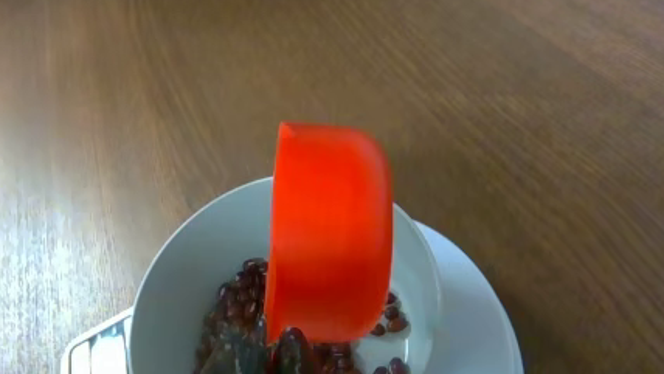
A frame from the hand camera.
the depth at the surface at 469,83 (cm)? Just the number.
35.5
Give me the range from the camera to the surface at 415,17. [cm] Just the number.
41.3
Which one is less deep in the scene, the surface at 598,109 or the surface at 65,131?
surface at 598,109
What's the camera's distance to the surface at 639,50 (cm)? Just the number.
33.9
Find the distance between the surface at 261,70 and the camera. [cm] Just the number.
41.7
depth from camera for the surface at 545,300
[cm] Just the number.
25.6
